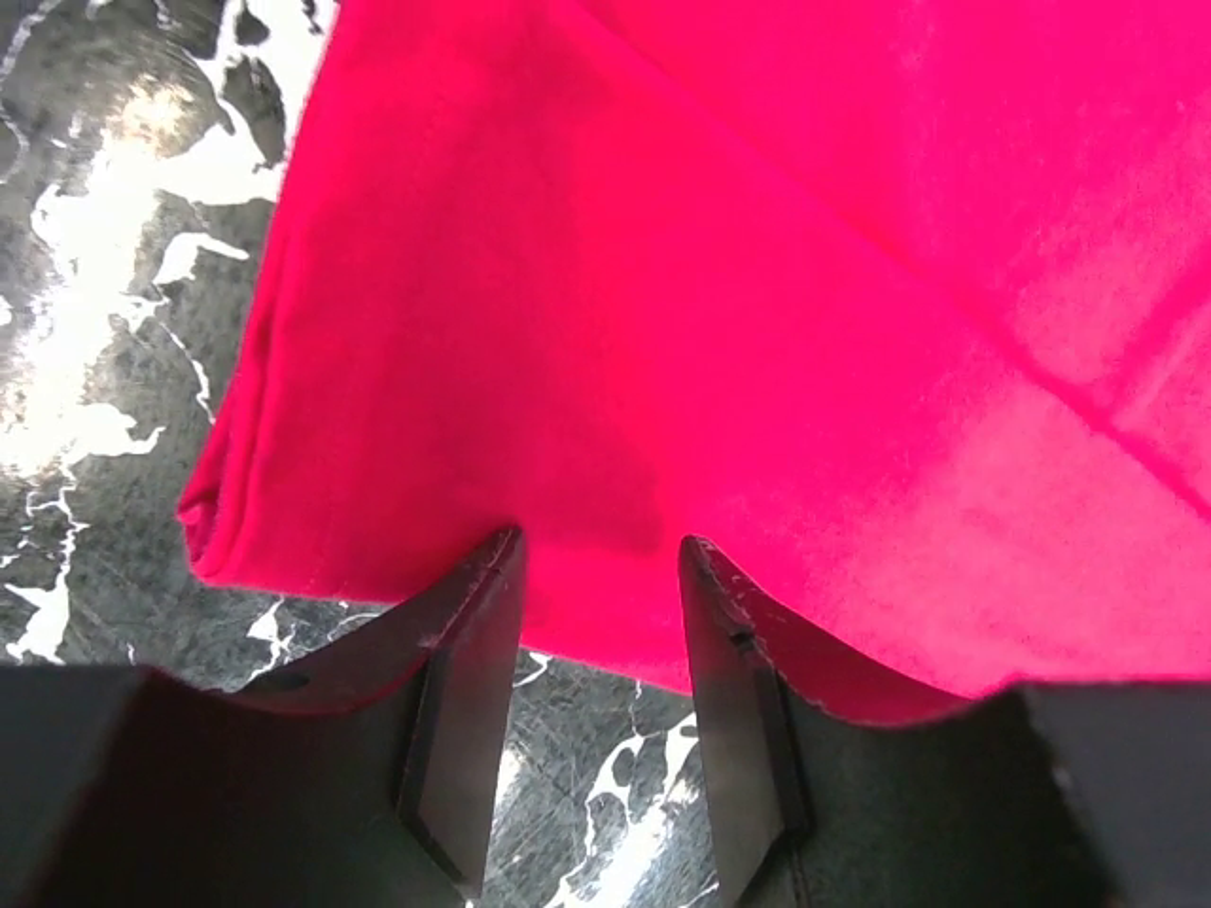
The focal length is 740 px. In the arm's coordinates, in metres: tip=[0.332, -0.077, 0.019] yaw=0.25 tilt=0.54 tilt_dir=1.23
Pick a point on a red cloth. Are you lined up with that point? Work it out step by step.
Red cloth: at (825, 288)
Spot straight below the gripper: (587, 538)
Error right in the picture ≈ 0.050 m
Error up in the picture ≈ 0.050 m
Picture right, in the arm's axes = (cos(yaw), sin(yaw)) = (cos(0.25), sin(0.25)) = (0.969, 0.247)
Picture up, in the arm's axes = (-sin(yaw), cos(yaw)) = (-0.247, 0.969)
Move = error right * picture right + error up * picture up = 0.050 * (0.969, 0.247) + 0.050 * (-0.247, 0.969) = (0.036, 0.061) m
Goal = tip + move = (0.332, -0.077) + (0.036, 0.061) = (0.368, -0.016) m
Length of the move = sqrt(0.036^2 + 0.061^2) = 0.071 m
Lined up (within 0.02 m)? 0.071 >= 0.02, so no
